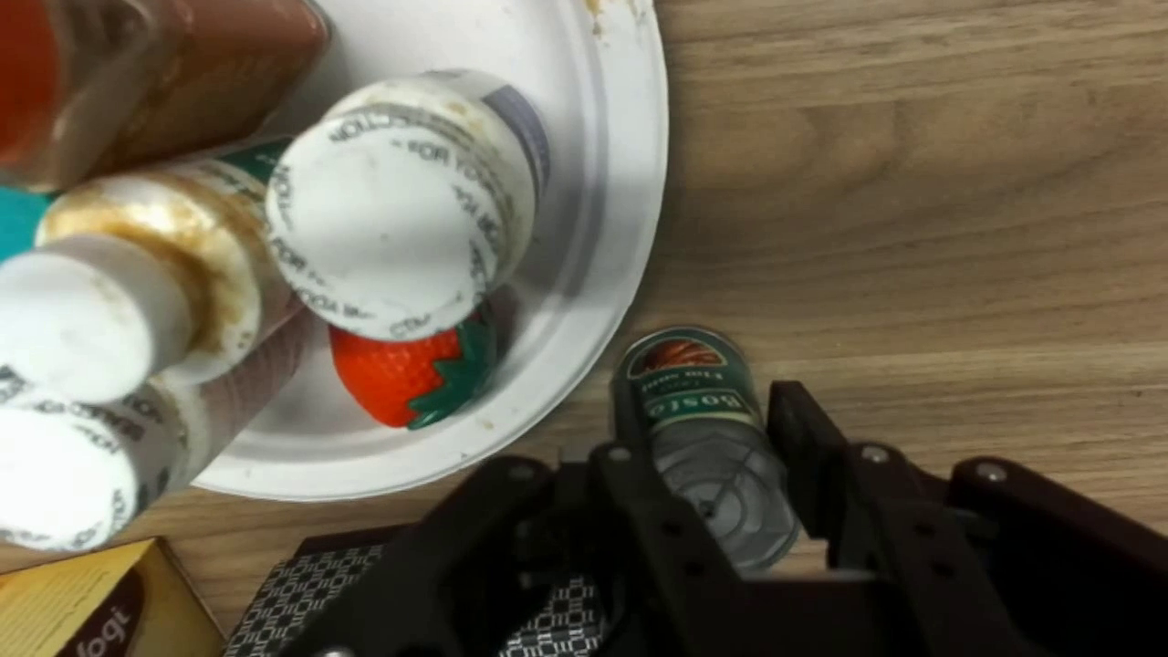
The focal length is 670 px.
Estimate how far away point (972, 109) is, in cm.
18.2
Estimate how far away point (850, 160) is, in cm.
18.8
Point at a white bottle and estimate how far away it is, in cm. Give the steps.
Position in the image: (411, 181)
Endpoints: (330, 111), (496, 286)
Span in pixels = √((496 − 330)² + (286 − 111)²) = 241 px
Real span ≈ 3.9 cm
Depth = focal length × real span / span in pixels = 670 × 3.9 / 241 = 10.8 cm
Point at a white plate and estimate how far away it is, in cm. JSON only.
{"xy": [573, 48], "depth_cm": 16.5}
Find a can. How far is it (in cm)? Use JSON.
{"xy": [683, 381], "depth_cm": 17.4}
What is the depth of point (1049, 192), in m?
0.190
